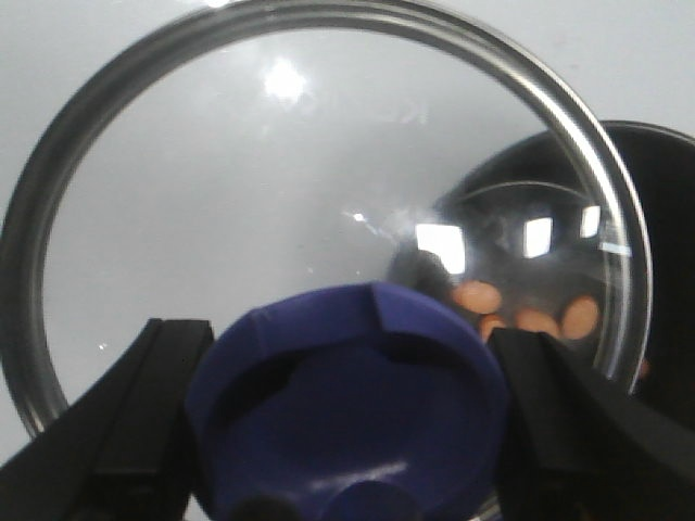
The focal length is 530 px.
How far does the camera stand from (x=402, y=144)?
0.973 feet

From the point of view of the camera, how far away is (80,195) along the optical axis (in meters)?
0.284

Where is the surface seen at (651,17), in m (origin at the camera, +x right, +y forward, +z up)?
(0.174, 0.308, 0.125)

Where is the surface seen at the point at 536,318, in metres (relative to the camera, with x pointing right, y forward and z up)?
(0.103, 0.291, -0.045)

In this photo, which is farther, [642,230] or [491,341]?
[642,230]

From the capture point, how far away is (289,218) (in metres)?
0.292

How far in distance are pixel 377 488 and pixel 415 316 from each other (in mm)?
28

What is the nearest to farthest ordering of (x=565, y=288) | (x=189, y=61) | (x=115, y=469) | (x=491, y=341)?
(x=115, y=469) → (x=491, y=341) → (x=189, y=61) → (x=565, y=288)

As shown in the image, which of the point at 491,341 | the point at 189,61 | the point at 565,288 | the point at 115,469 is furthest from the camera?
the point at 565,288

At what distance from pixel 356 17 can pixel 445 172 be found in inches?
6.29

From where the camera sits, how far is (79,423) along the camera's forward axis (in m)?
0.075

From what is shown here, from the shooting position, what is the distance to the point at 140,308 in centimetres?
28.4

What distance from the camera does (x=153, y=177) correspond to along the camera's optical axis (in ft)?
0.944

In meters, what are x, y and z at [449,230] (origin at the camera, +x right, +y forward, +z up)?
(0.048, 0.253, 0.003)

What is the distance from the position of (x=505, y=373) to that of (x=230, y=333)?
48mm

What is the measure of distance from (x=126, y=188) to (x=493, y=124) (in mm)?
203

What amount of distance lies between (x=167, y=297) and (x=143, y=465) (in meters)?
0.225

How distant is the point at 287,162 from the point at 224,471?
22.1 centimetres

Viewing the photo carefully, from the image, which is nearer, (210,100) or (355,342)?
(355,342)

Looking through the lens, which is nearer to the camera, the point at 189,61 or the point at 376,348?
the point at 376,348

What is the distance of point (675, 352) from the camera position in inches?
11.89

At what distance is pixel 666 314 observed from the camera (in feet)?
0.984

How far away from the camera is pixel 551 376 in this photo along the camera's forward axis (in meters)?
0.092
